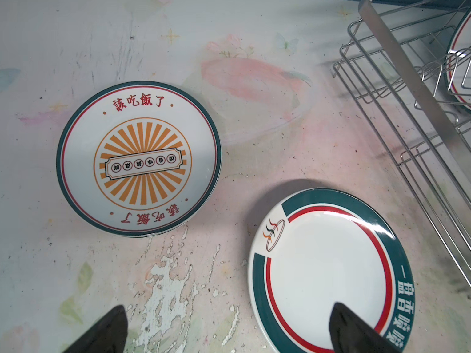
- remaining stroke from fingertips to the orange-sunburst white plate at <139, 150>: 0.188 m.
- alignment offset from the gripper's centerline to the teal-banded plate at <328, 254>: 0.136 m to the right; 0.100 m down.
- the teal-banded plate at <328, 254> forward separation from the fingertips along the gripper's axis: 0.146 m.
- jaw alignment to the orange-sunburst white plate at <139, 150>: 0.103 m to the left; 0.019 m up.
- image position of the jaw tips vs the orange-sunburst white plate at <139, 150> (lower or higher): Lower.
